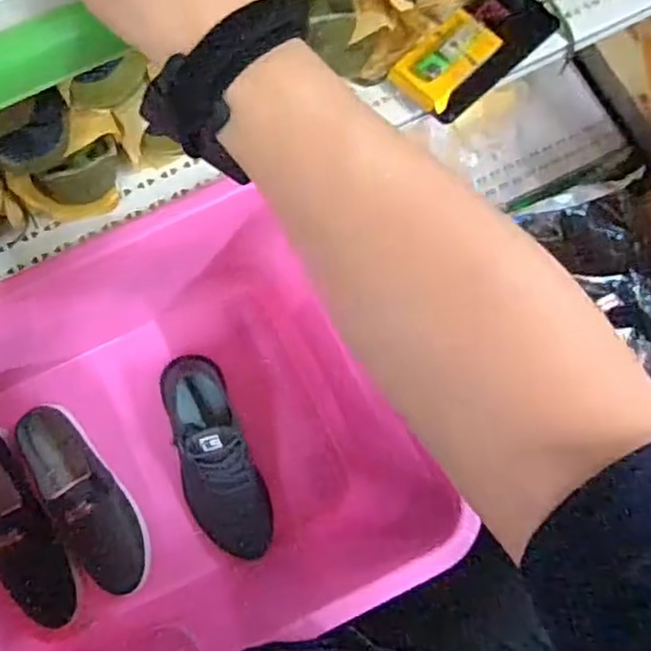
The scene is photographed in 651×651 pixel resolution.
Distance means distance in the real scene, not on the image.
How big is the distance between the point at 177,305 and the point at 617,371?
0.65 metres

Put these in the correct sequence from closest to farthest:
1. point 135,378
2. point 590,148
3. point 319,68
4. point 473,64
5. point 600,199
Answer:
1. point 319,68
2. point 473,64
3. point 135,378
4. point 600,199
5. point 590,148

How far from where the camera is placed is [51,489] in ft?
2.44

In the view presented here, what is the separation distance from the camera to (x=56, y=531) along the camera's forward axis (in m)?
0.74

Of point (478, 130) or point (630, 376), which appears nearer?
point (630, 376)

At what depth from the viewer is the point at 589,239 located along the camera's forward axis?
1.07 meters

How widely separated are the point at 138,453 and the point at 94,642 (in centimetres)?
22.8

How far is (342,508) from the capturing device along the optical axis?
825mm

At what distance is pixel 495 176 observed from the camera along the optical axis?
1.14 metres

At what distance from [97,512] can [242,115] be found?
0.60 m

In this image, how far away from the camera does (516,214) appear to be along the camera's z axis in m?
1.09

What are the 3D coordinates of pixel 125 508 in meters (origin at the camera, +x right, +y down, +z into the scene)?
(-0.248, 0.224, 0.752)

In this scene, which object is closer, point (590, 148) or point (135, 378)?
point (135, 378)

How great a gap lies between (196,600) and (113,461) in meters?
0.20

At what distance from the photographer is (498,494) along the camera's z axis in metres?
0.29

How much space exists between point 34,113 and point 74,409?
44.1 cm

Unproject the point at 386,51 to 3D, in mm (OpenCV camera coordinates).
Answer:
(48, -267, 679)

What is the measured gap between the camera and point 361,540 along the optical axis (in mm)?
809

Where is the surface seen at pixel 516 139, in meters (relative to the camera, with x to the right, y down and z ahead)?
(0.276, -0.289, 1.130)

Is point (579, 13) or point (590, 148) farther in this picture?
point (590, 148)

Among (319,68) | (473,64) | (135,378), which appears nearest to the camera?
(319,68)

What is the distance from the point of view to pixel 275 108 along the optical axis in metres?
0.27

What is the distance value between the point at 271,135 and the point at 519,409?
0.15m
